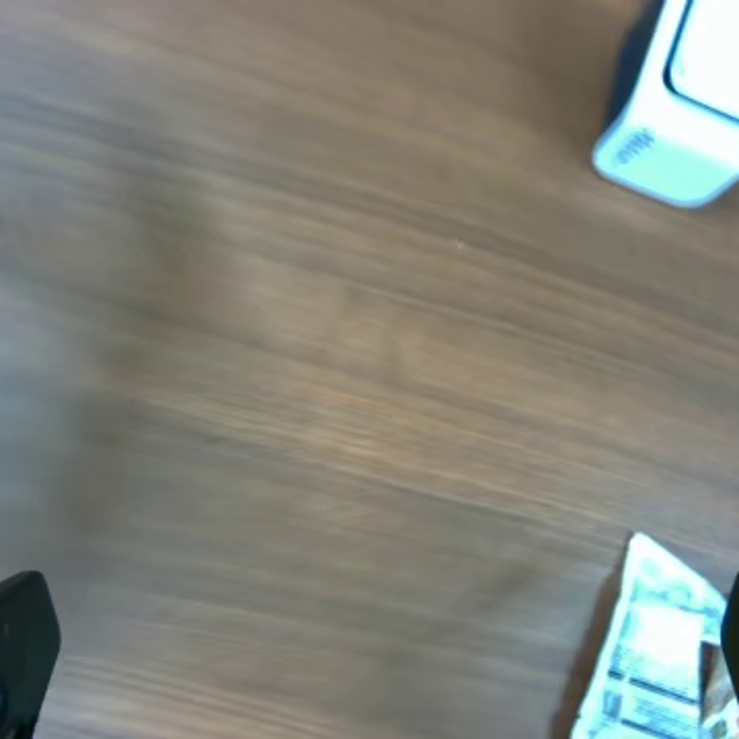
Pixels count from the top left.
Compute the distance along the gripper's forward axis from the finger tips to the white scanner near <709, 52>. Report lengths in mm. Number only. 365
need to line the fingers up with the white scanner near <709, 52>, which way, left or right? right
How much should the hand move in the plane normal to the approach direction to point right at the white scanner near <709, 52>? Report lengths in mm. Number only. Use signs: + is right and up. (187, 70)
